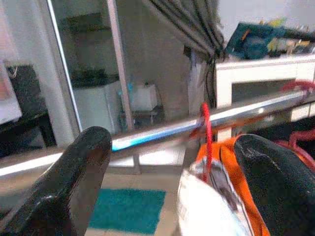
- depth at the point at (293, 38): 86 cm
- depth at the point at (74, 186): 6 cm
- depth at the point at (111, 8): 115 cm
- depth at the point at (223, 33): 118 cm
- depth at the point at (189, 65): 115 cm
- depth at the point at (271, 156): 7 cm
